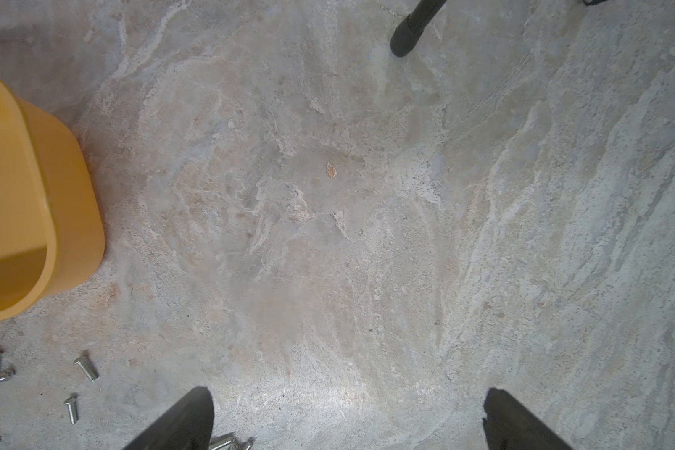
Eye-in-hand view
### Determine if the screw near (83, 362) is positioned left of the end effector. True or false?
True.

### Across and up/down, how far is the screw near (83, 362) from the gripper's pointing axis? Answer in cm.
The sideways and vertical offset from the gripper's axis to the screw near (83, 362) is 24.1 centimeters to the left and 11.9 centimeters down.

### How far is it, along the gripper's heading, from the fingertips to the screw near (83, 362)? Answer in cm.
Along where the gripper points, the separation between its tips and the screw near (83, 362) is 11.9 centimeters.

